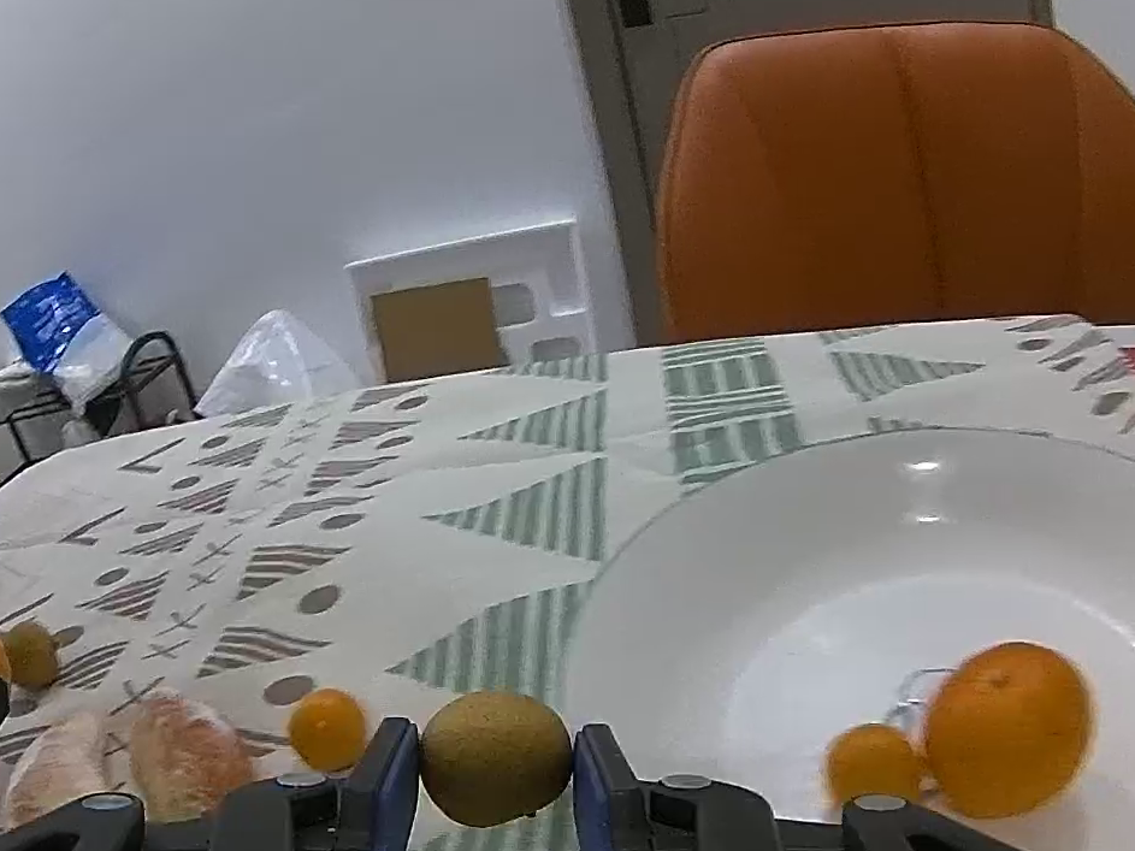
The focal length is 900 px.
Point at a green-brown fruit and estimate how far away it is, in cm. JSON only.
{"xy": [491, 750], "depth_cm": 12.7}
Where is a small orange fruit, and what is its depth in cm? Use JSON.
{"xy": [1006, 728], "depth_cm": 17.3}
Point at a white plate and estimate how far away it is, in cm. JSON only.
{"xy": [773, 608], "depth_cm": 26.3}
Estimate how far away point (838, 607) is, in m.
0.26
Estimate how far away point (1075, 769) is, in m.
0.17
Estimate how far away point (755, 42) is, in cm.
63.9
